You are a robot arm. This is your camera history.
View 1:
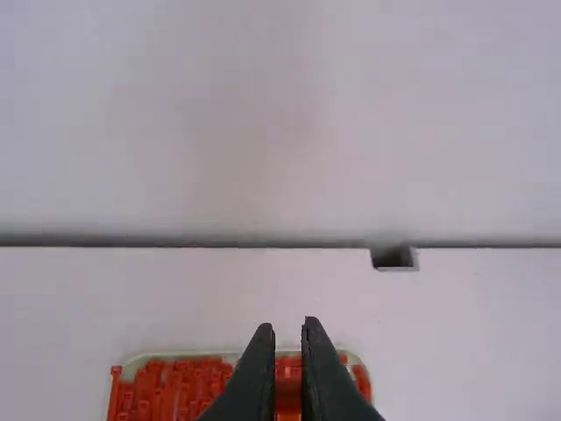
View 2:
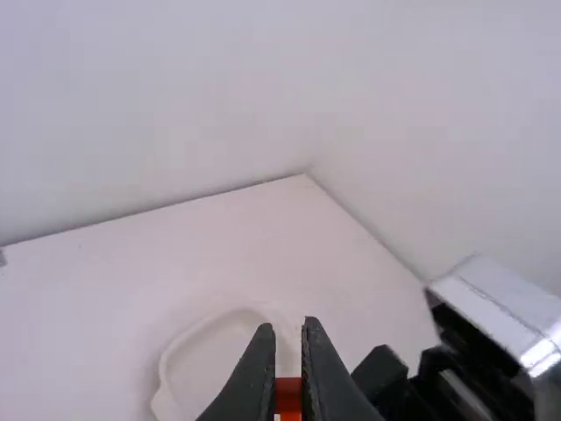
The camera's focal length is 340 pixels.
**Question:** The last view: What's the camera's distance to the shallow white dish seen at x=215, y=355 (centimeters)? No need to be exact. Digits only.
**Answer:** 49

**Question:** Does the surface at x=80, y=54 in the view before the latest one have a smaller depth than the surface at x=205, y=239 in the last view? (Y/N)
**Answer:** Y

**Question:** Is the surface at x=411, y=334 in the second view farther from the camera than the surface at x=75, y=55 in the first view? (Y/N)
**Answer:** Y

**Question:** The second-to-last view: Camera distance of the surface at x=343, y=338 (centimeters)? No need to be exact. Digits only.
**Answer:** 39

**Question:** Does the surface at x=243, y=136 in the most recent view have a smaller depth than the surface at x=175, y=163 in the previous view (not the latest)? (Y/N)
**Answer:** N

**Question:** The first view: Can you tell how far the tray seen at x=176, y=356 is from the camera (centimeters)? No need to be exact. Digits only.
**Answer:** 35

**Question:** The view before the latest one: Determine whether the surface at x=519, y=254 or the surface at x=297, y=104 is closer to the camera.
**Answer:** surface at x=297, y=104

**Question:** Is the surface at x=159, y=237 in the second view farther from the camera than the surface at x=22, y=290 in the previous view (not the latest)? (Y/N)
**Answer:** Y

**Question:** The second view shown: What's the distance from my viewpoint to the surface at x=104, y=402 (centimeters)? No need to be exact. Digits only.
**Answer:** 39

